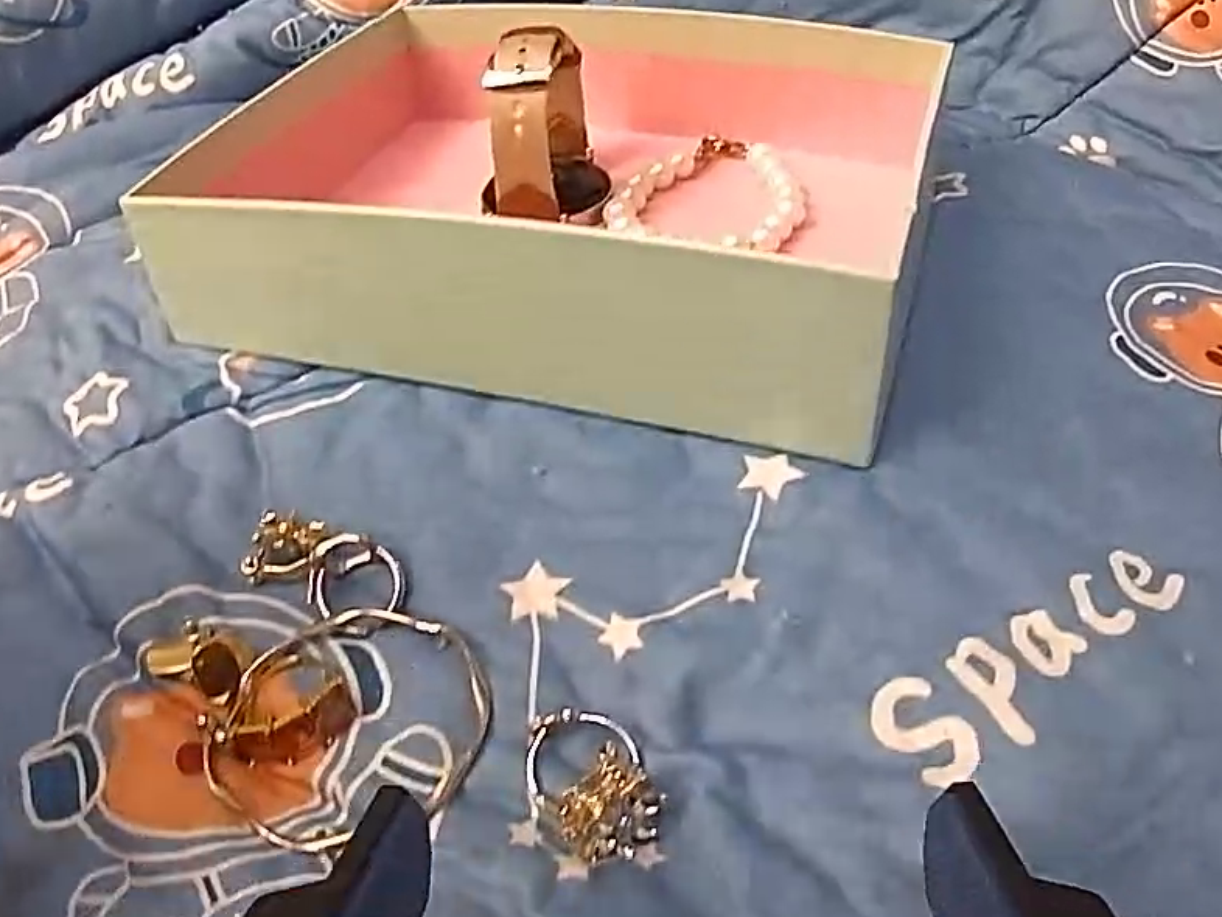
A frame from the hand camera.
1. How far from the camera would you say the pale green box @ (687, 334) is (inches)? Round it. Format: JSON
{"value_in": 8}
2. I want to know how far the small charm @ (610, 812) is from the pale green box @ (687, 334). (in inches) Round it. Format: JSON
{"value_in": 4}
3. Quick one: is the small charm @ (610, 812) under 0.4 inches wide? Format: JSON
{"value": false}
